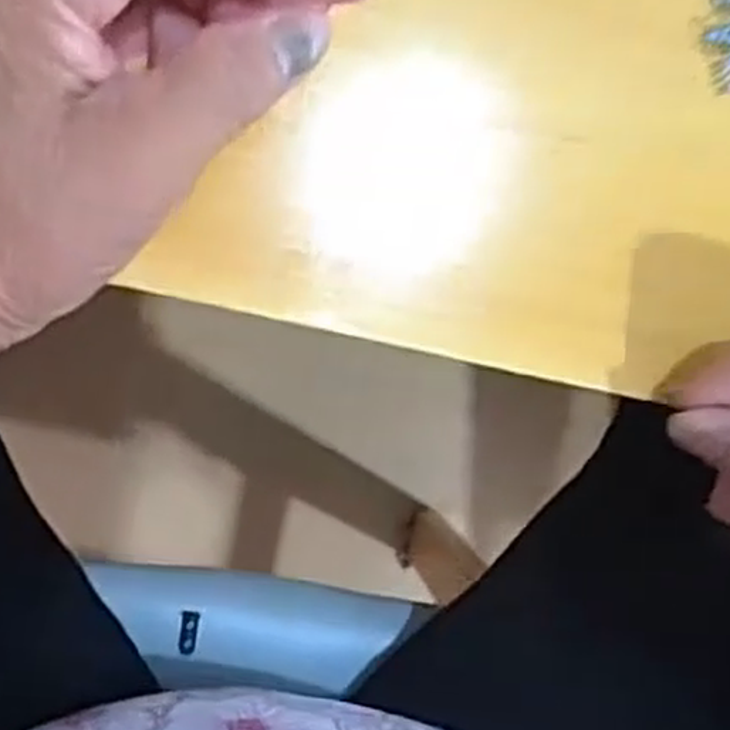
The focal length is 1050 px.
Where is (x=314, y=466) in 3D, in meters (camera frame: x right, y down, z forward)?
(-0.039, 0.077, 0.793)

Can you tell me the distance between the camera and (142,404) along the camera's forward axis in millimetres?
753

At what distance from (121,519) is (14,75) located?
584 mm

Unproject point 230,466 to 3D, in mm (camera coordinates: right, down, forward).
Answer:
(-102, 76, 782)

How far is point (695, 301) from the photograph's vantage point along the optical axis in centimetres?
31.5

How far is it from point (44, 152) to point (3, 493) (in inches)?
7.85

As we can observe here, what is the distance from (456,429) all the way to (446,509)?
0.063 m

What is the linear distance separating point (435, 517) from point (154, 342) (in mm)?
250

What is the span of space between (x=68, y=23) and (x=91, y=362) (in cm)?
53.5

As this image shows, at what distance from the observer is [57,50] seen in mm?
213

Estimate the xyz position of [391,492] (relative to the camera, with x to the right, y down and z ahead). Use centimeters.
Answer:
(1.9, 9.7, 80.1)

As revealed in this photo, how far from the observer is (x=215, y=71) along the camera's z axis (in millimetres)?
224

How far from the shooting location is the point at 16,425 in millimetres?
705

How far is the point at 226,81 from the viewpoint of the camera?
225 mm

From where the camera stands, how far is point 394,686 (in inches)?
15.84

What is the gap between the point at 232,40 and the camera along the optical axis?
22.7 cm

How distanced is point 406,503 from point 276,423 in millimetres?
117

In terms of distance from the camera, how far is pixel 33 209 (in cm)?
21.4
